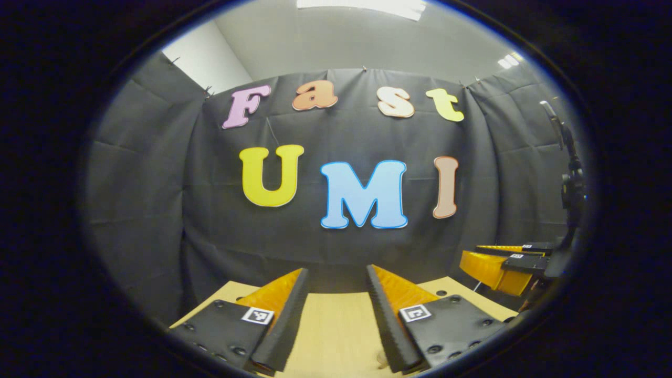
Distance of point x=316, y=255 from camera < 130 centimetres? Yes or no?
Yes
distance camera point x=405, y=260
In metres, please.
Close to 0.51 metres.
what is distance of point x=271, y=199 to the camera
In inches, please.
Estimated at 21 inches.
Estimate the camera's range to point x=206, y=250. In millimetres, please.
Roughly 523 millimetres from the viewpoint.
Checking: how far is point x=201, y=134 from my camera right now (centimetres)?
Roughly 54 centimetres.
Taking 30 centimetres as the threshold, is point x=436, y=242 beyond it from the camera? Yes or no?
Yes
